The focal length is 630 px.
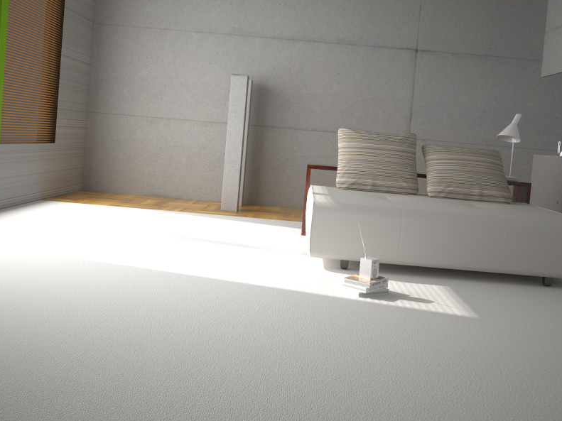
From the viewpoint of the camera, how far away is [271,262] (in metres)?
4.89

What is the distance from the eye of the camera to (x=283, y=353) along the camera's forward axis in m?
2.89

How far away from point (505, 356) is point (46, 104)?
6.53m

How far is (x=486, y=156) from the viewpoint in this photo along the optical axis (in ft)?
19.9

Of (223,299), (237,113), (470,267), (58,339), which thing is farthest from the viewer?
(237,113)

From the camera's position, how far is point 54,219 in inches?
240

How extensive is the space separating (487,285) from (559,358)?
158cm

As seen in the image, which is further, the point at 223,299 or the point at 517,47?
the point at 517,47

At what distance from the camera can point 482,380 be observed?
2.75m

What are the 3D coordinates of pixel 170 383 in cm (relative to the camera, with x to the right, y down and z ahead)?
(-42, 66, 247)

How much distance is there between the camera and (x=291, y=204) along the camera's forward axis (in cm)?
872

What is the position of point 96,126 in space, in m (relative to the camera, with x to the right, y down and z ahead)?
(-2.54, -1.16, 8.69)

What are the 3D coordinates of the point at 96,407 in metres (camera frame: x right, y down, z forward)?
(-0.63, 0.67, 2.22)

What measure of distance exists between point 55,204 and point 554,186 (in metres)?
5.59

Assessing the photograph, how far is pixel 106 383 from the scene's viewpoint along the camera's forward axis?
242 centimetres

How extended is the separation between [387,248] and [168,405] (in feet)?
9.01

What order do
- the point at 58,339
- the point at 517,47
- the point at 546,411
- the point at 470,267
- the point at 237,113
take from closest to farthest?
the point at 546,411 < the point at 58,339 < the point at 470,267 < the point at 237,113 < the point at 517,47

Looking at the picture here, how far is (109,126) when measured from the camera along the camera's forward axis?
8.69 meters

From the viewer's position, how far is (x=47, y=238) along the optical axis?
203 inches

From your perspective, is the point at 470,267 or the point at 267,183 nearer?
the point at 470,267

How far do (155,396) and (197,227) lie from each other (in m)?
4.02

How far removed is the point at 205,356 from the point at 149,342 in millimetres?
296

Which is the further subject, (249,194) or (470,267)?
(249,194)
